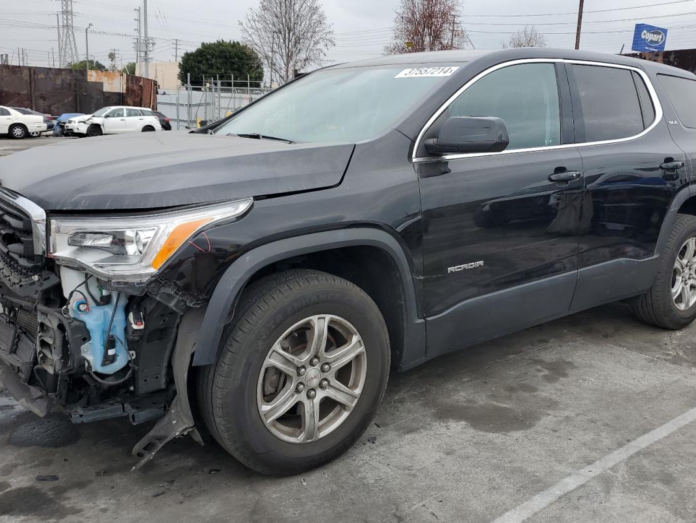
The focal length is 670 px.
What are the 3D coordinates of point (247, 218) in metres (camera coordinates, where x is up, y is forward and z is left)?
(0.17, 2.65, 0.39)

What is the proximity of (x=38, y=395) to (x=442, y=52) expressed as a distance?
272 cm

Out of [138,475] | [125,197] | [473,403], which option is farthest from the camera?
[473,403]

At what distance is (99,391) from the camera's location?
274 cm

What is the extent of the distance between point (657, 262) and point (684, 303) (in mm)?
644

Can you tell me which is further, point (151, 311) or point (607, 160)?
point (607, 160)

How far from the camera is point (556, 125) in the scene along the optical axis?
3846 millimetres

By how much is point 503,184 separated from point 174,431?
1.98 metres

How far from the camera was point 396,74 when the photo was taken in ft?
12.1

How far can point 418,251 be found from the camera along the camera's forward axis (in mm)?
3149

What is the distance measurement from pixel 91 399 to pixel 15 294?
559mm

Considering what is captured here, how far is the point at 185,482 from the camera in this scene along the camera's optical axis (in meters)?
2.92

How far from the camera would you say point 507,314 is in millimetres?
3620

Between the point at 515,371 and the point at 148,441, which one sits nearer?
the point at 148,441

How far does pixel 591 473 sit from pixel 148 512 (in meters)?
1.90

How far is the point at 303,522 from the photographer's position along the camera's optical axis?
2.64 metres

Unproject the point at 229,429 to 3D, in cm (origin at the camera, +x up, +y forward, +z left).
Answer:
(-67, 270, 47)

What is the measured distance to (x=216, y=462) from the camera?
122 inches

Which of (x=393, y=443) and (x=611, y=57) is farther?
(x=611, y=57)

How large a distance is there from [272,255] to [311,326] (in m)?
0.37

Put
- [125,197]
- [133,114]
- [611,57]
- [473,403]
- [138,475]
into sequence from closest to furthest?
[125,197], [138,475], [473,403], [611,57], [133,114]

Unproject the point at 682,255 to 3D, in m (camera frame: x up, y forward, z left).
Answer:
(0.04, 4.81, -2.40)

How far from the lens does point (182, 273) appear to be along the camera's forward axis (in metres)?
2.53
